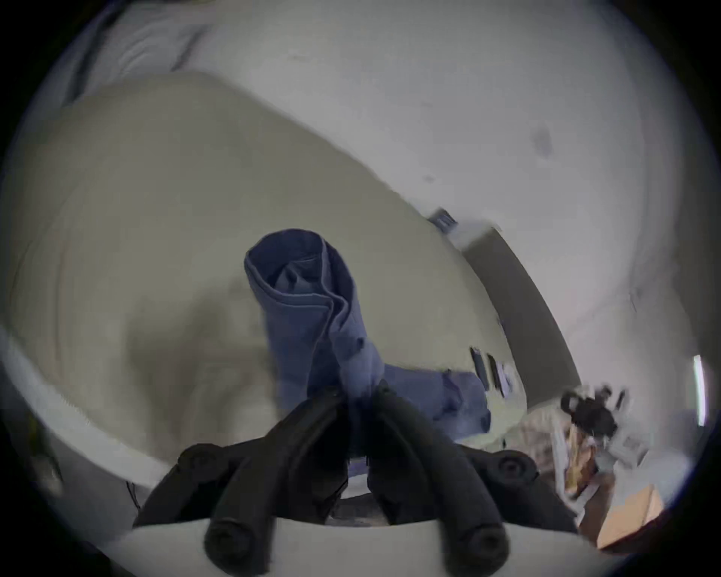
the spot at column 360, row 398 depth from viewpoint: 0.088 meters.
the spot at column 191, row 247 camera range: 0.206 meters.
farther from camera (the spot at column 293, row 182 vs the spot at column 457, row 318): The spot at column 457, row 318.
